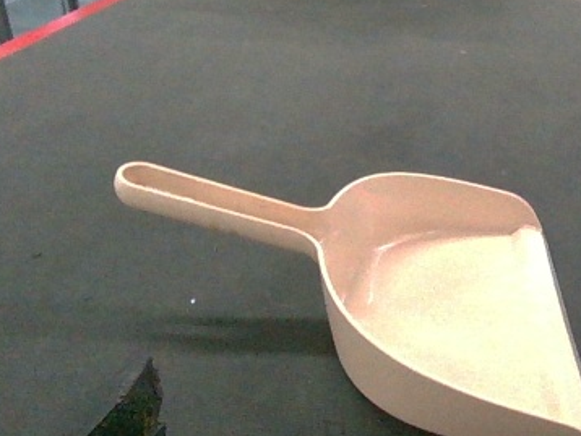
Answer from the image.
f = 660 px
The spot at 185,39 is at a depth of 1010 mm.
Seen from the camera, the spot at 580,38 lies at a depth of 1032 mm.
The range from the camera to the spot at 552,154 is 644 mm.
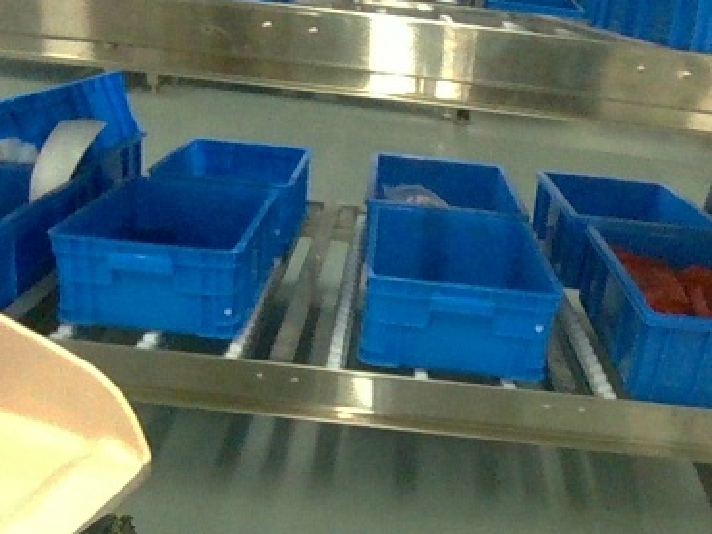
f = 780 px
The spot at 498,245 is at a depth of 1670 mm.
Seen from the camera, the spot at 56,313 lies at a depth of 1428 mm.
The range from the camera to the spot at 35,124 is 1753 mm.
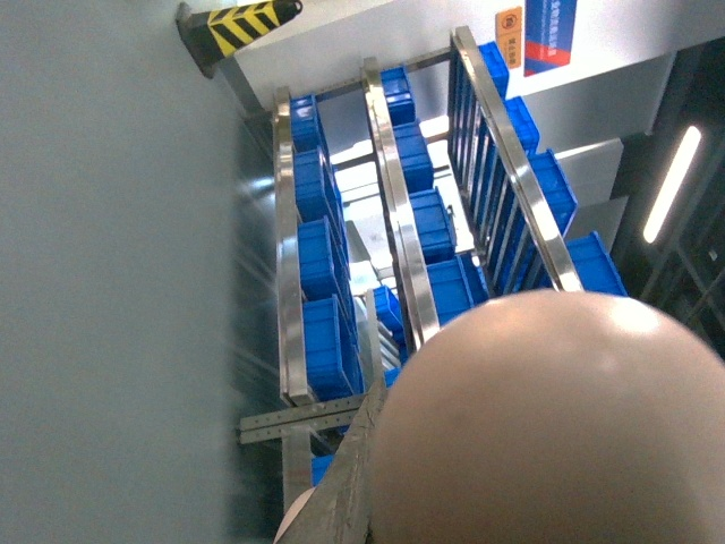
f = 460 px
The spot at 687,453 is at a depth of 61 mm.
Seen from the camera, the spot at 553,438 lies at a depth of 64 mm.
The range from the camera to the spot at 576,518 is 61 mm.
